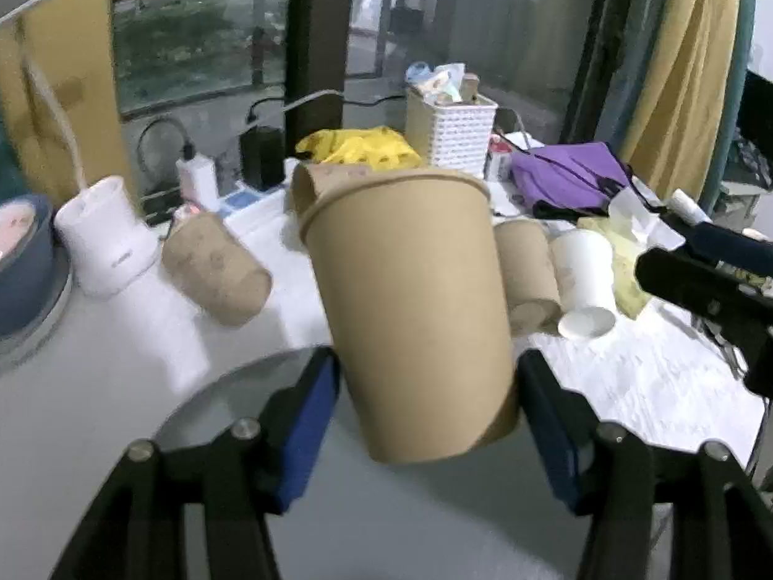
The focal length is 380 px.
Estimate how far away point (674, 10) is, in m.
0.71
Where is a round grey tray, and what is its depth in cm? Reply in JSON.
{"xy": [367, 543], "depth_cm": 17.4}
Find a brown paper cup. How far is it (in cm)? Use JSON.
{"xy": [410, 308], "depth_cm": 9.8}
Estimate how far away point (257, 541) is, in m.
0.05
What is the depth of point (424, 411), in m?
0.09
